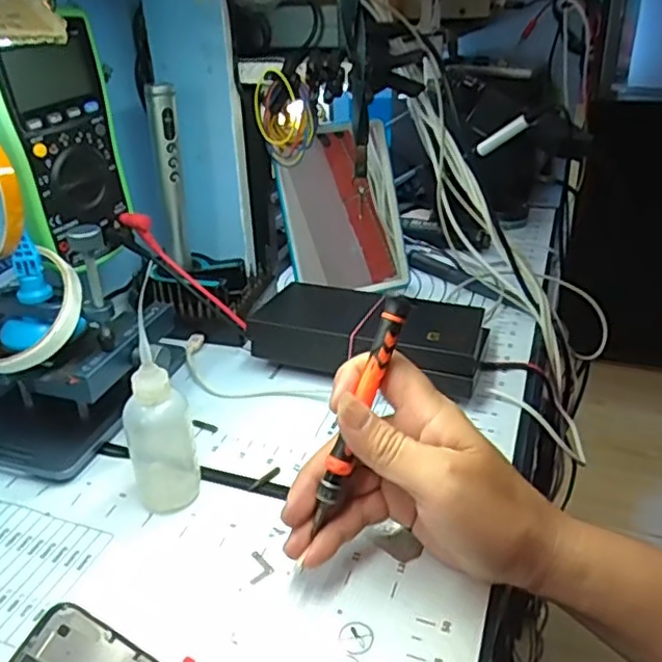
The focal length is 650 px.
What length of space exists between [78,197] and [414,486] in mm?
322

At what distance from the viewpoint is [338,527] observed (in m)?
0.336

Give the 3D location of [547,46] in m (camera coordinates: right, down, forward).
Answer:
(0.286, -0.376, 0.839)

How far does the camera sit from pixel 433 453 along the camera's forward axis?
0.304 m

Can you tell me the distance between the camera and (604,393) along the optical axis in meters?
1.684

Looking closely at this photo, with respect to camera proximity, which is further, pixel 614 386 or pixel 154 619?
pixel 614 386

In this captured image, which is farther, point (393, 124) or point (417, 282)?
point (393, 124)

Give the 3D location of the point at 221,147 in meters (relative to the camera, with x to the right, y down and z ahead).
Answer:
(-0.098, -0.166, 0.580)

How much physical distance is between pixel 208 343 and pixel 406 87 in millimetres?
274

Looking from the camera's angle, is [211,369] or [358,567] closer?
[358,567]

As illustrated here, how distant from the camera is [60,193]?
451 mm

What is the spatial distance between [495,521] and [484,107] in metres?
0.594

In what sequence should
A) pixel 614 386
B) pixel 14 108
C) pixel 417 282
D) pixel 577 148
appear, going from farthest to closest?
pixel 614 386 > pixel 577 148 > pixel 417 282 > pixel 14 108

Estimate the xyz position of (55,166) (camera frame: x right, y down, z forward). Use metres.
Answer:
(-0.190, -0.113, 0.445)

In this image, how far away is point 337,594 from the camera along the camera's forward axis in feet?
1.110

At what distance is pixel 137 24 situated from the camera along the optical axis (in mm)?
560

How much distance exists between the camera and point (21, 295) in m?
0.415

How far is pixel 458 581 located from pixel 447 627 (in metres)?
0.028

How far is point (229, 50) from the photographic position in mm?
536

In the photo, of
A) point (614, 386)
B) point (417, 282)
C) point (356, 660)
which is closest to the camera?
point (356, 660)

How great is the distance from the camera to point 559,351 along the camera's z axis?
1.865 feet

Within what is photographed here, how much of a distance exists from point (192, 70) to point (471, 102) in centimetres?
35.7

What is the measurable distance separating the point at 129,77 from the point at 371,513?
0.456 meters
